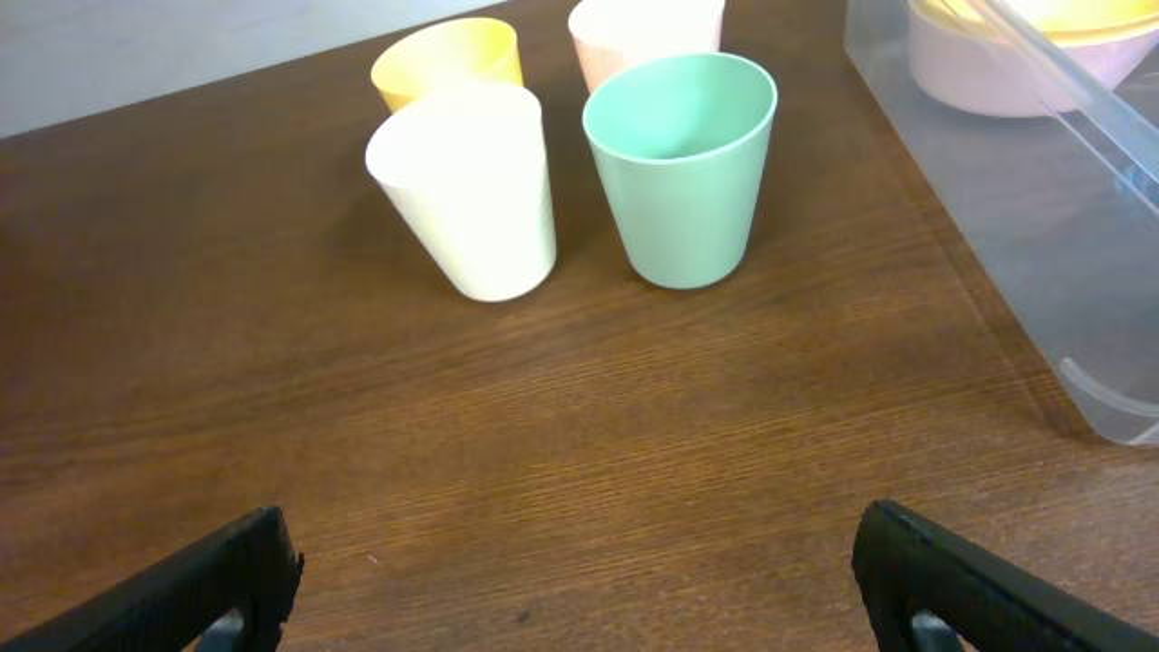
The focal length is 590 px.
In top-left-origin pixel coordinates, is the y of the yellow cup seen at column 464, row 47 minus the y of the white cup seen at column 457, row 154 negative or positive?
negative
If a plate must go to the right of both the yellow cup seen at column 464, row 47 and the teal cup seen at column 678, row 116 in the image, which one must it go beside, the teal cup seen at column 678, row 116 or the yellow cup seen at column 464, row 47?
the teal cup
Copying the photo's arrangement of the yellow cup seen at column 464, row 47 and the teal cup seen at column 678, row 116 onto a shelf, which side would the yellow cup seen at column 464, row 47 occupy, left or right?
left
